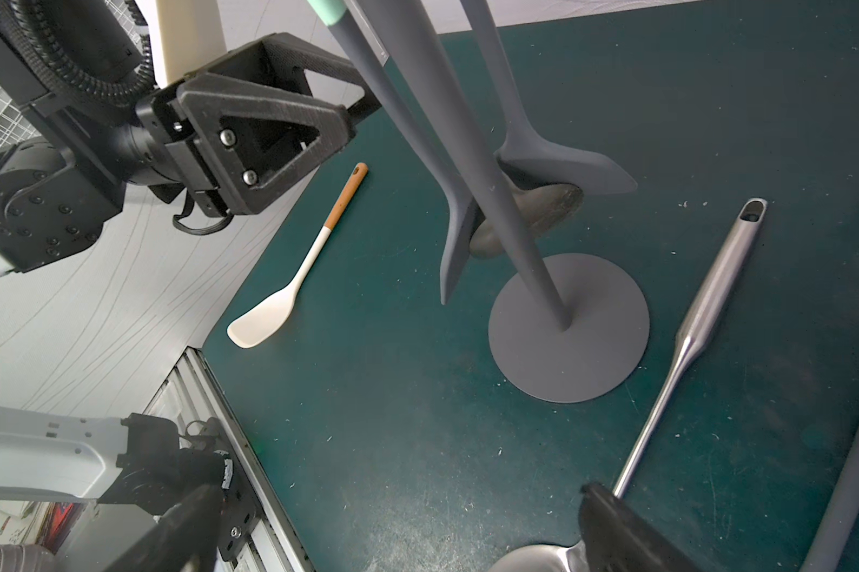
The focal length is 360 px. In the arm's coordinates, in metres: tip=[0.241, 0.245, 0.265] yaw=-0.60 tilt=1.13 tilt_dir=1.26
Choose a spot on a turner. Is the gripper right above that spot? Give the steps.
Turner: pixel (717, 286)
Where the gripper would land: (575, 543)
Offset right in the picture ≈ 0.146 m
Offset up in the picture ≈ 0.155 m
Picture right, in the arm's axes = (cos(yaw), sin(yaw)) = (cos(-0.60), sin(-0.60)) = (0.825, -0.565)
Picture up, in the arm's axes = (-sin(yaw), cos(yaw)) = (0.565, 0.825)
Move = offset right * picture right + offset up * picture up = 0.146 * (0.825, -0.565) + 0.155 * (0.565, 0.825) = (0.208, 0.045) m
New position = tip + move = (0.241, 0.245) + (0.208, 0.045) = (0.449, 0.290) m
Length of the move = sqrt(0.208^2 + 0.045^2) = 0.213 m
Lined up (within 0.02 m)? 0.213 >= 0.02, so no
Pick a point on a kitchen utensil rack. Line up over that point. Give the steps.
Kitchen utensil rack: pixel (589, 343)
Where the gripper would land: (575, 543)
Offset right in the picture ≈ 0.049 m
Offset up in the picture ≈ 0.141 m
Picture right, in the arm's axes = (cos(yaw), sin(yaw)) = (cos(-0.60), sin(-0.60)) = (0.825, -0.565)
Picture up, in the arm's axes = (-sin(yaw), cos(yaw)) = (0.565, 0.825)
Move = offset right * picture right + offset up * picture up = 0.049 * (0.825, -0.565) + 0.141 * (0.565, 0.825) = (0.120, 0.089) m
New position = tip + move = (0.241, 0.245) + (0.120, 0.089) = (0.361, 0.334) m
Length of the move = sqrt(0.120^2 + 0.089^2) = 0.149 m
Lined up to begin with (within 0.02 m)? 0.149 >= 0.02, so no
